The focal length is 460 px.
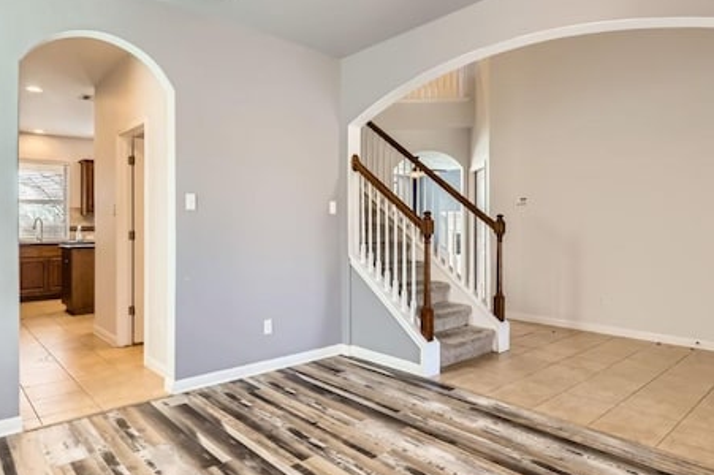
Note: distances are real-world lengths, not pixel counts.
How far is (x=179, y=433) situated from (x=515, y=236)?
4822 mm

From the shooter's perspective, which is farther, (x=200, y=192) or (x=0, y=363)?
(x=200, y=192)

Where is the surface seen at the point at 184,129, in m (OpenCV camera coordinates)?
(-1.29, -0.81, 3.30)

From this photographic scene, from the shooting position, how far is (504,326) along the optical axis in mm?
4652

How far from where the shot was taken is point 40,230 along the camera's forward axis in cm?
780

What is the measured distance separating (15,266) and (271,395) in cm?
186

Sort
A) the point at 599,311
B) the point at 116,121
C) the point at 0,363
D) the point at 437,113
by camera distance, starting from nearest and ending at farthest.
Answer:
the point at 0,363 → the point at 116,121 → the point at 599,311 → the point at 437,113

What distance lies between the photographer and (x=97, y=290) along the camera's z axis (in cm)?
494

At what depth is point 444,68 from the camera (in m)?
3.71

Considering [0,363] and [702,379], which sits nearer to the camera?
[0,363]

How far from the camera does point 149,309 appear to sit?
3.95 meters

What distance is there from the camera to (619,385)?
3.74 meters

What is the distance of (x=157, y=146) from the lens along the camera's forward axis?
12.3 ft

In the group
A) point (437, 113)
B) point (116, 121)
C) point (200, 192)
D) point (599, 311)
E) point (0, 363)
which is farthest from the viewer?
point (437, 113)

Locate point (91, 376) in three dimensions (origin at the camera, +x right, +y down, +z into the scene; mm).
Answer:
(-2183, 1132, 3627)

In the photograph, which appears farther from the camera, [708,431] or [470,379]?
[470,379]

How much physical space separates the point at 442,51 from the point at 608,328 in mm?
3729

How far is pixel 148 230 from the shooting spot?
13.0 ft

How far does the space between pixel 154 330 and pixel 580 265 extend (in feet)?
15.5

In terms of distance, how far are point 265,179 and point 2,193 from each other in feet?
6.07

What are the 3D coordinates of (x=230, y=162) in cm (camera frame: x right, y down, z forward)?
(-102, -60, 359)

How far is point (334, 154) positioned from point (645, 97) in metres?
3.43

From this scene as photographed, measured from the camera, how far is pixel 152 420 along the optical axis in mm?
2847
